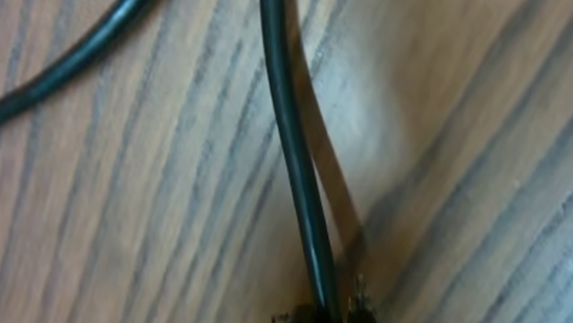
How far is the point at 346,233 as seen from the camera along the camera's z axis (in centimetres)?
9.8

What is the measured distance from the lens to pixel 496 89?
0.084m

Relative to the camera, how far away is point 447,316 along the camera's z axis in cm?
9.6

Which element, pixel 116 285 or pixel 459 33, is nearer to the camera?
pixel 459 33

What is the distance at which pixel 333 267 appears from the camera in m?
0.094

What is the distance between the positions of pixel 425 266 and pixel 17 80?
0.098 m

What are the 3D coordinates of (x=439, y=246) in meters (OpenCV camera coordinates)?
(0.032, 0.018, 0.093)

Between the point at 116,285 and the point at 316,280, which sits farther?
the point at 116,285

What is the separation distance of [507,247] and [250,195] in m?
0.055

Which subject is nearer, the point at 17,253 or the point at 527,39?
the point at 527,39

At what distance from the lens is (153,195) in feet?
0.352

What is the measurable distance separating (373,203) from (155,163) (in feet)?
0.159

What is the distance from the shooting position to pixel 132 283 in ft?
0.375

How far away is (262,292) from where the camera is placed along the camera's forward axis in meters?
0.106

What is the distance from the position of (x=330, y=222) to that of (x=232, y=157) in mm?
25

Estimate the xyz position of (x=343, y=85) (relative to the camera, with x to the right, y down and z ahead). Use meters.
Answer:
(0.012, -0.015, 0.091)

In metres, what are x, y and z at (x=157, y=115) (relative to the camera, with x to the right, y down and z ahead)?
(-0.027, -0.010, 0.103)

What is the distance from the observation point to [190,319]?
0.112 m

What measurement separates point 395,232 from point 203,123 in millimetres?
46

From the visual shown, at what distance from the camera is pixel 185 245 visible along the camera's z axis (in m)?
0.108
